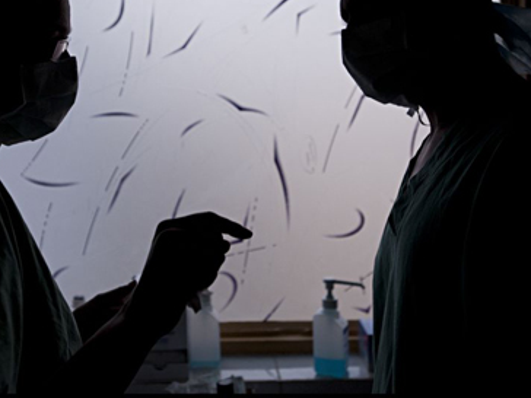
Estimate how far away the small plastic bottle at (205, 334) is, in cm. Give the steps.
Endpoints: (204, 289), (207, 369)
Actual size ≈ 17.9 cm
Size in pixels = √((207 - 204)² + (369 - 289)²) = 80 px
Focal length ≈ 610 px
Depth = focal length × actual size / size in pixels = 610 × 17.9 / 80 = 136.5 cm
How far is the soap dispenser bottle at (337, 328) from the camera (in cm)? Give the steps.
Endpoints: (342, 279), (324, 378)
Actual size ≈ 21.7 cm
Size in pixels = √((342 - 324)² + (378 - 279)²) = 101 px
Depth = focal length × actual size / size in pixels = 610 × 21.7 / 101 = 131.1 cm
